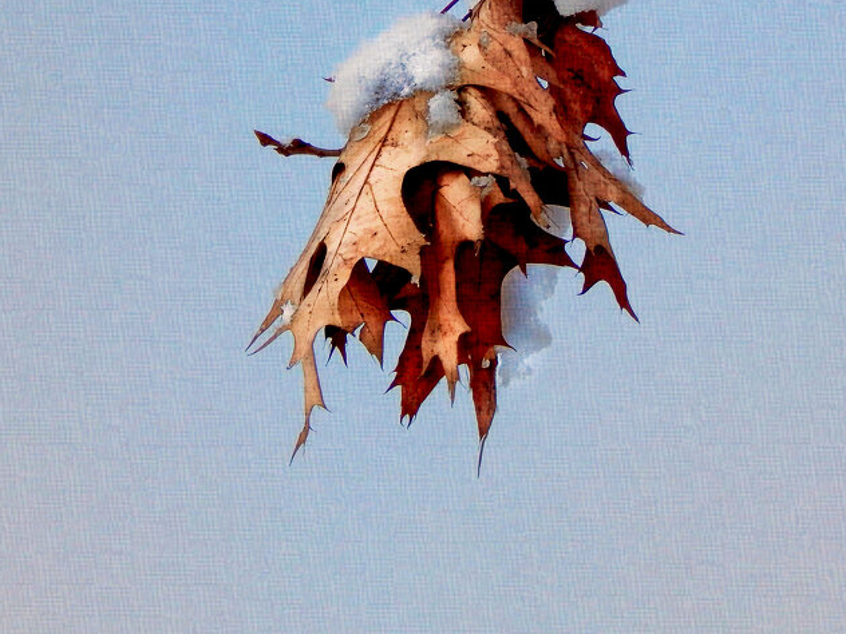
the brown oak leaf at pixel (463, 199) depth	47.4cm
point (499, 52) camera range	49.9cm
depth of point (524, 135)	49.0cm
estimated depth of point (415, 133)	48.6cm
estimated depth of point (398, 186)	47.4cm
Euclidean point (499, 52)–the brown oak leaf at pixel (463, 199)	4.9cm
